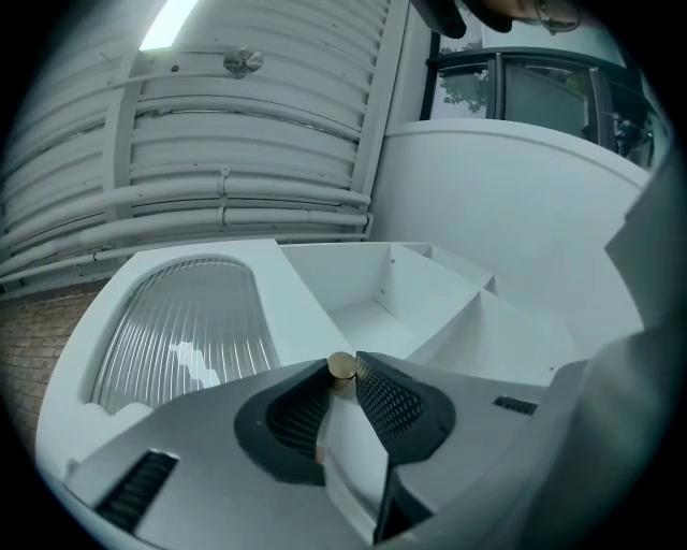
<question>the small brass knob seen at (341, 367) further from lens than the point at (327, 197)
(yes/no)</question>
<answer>No</answer>
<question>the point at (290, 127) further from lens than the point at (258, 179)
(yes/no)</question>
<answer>Yes</answer>
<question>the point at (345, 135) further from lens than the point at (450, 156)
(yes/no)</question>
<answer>Yes</answer>
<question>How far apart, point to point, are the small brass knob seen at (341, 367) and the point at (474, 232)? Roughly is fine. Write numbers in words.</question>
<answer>One hundred four centimetres</answer>
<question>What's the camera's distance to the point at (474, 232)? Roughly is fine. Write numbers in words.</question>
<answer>Seventy-six centimetres</answer>
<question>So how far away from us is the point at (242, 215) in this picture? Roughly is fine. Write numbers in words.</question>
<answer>Seventy-four centimetres</answer>
